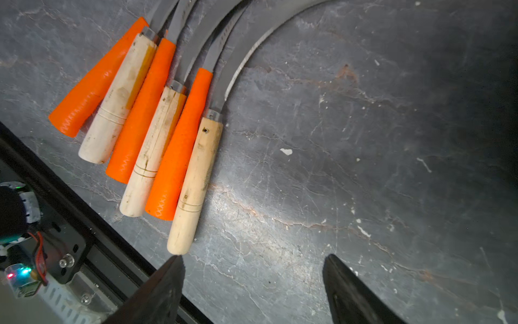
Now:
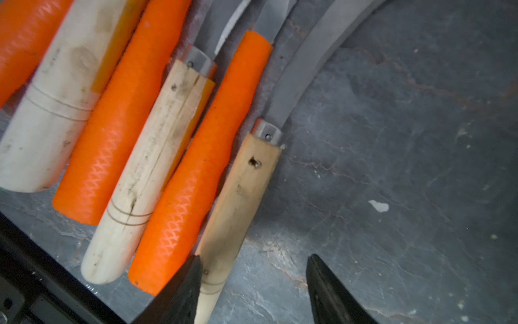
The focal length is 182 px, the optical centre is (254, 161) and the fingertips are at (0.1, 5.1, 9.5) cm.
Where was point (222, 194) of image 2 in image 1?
[192, 152]
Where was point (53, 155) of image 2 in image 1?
[108, 142]
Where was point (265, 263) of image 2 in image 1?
[227, 200]
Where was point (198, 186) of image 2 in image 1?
[180, 149]
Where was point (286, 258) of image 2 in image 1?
[239, 194]
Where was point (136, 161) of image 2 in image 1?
[147, 139]
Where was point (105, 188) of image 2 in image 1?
[132, 159]
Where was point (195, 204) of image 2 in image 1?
[179, 161]
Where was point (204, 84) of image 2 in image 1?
[178, 96]
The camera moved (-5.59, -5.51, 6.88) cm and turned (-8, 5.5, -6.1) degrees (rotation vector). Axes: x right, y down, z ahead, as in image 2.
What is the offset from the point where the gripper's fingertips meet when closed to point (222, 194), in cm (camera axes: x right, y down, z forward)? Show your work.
Match in image 1: (192, 152)
Lens distortion: small
With the camera's turn undone = (192, 152) rotated by (8, -5.5, 6.1) degrees = (173, 117)
Parallax in y = 117 - 194 = -77 px
Pixels from centre = 117 - 161 = -44 px
Depth = (focal length * move down - pixels from centre * move ahead) / parallax = (182 * (-5.51) - (-44) * 6.88) / (-77) = (-1002.82 - (-302.72)) / (-77) = -700.1 / (-77) = 9.1 cm
Right of the camera = (x - centre x) * depth / focal length = (222 - 254) * 9.1 / 182 = -1.6 cm
Down from the camera = (y - centre y) * depth / focal length = (194 - 161) * 9.1 / 182 = 1.7 cm
From the fingertips = (right, down, depth) - fingertips = (-1.6, 1.7, 9.1) - (0.1, 5.1, 9.5) = (-1.7, -3.4, -0.4) cm
Between the fingers? no
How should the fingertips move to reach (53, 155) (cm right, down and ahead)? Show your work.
Match in image 1: (108, 142)
Lens distortion: small
With the camera's turn undone = (108, 142) rotated by (8, -5.5, 6.1) degrees = (76, 94)
Parallax in y = 94 - 155 = -61 px
Pixels from centre = 94 - 161 = -67 px
Depth = (focal length * move down - pixels from centre * move ahead) / parallax = (182 * (-5.51) - (-67) * 6.88) / (-61) = (-1002.82 - (-460.96)) / (-61) = -541.86 / (-61) = 8.9 cm
Right of the camera = (x - centre x) * depth / focal length = (53 - 254) * 8.9 / 182 = -9.8 cm
Down from the camera = (y - centre y) * depth / focal length = (155 - 161) * 8.9 / 182 = -0.3 cm
From the fingertips = (right, down, depth) - fingertips = (-9.8, -0.3, 8.9) - (0.1, 5.1, 9.5) = (-9.9, -5.4, -0.6) cm
Between the fingers? no
